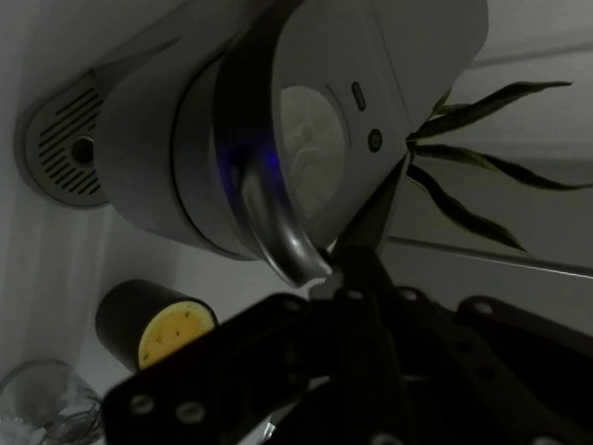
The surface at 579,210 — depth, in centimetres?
95.7cm

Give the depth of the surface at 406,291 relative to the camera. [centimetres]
13.2cm

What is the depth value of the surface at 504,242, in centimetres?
53.7cm

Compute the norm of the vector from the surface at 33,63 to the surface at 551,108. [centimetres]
87.2cm

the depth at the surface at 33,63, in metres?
0.395m

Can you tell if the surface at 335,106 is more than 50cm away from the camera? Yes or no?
no

